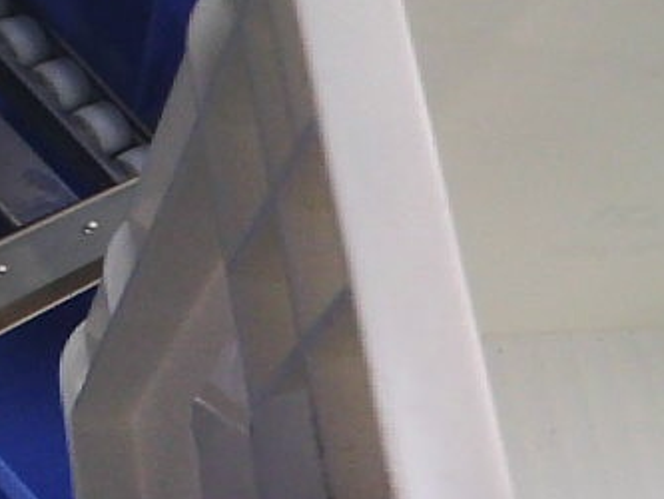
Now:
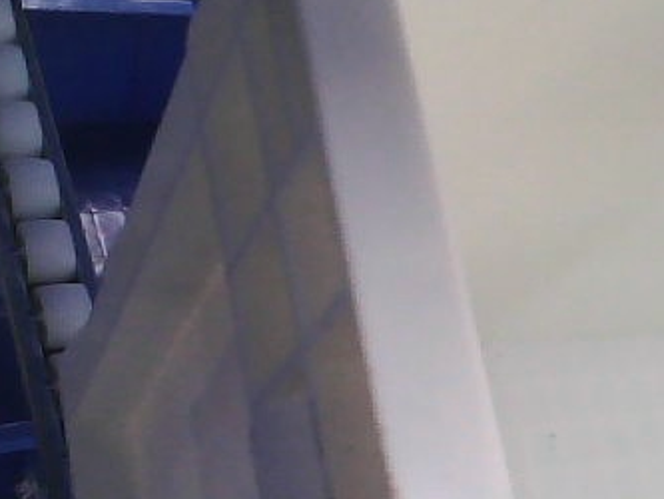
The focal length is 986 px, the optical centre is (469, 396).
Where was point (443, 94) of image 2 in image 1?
[442, 91]
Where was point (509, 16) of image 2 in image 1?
[508, 13]
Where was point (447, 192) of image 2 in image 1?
[446, 189]
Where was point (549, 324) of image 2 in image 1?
[549, 320]
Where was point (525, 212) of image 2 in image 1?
[525, 209]
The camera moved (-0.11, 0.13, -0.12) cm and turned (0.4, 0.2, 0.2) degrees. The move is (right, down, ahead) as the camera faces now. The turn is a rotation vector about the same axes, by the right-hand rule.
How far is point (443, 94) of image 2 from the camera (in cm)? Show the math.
Match in image 1: (442, 91)
Lens distortion: small
With the camera's turn undone = (442, 91) rotated by (-0.4, -0.2, -0.2) degrees = (438, 99)
Parallax in x = 438 - 443 = -5 px, too small to triangulate
Estimated depth ≈ 22.1 cm
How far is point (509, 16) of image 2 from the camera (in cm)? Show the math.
Match in image 1: (508, 13)
Lens distortion: small
With the camera's turn undone = (508, 13) rotated by (-0.4, -0.2, -0.2) degrees = (503, 21)
Parallax in x = 503 - 509 = -6 px, too small to triangulate
Estimated depth ≈ 20.4 cm
